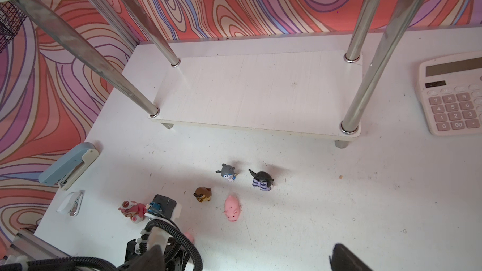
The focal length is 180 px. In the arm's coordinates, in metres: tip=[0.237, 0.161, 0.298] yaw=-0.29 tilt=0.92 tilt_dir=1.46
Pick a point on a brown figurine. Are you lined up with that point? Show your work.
Brown figurine: at (202, 194)
Going straight down, the gripper lands at: (281, 245)
Error right in the image: about -0.159 m
Error up in the image: about 0.093 m
Image right, in the arm's axes = (cos(yaw), sin(yaw)) = (cos(-0.29), sin(-0.29)) = (0.958, -0.286)
Image up, in the arm's axes = (-sin(yaw), cos(yaw)) = (0.286, 0.958)
Move = error right * image right + error up * image up = -0.159 * (0.958, -0.286) + 0.093 * (0.286, 0.958) = (-0.126, 0.135) m
Target = tip + move = (0.237, 0.161) + (-0.126, 0.135) = (0.111, 0.296) m
Length of the move = sqrt((-0.126)^2 + 0.135^2) = 0.185 m
Lined up (within 0.02 m)? 0.185 >= 0.02, so no
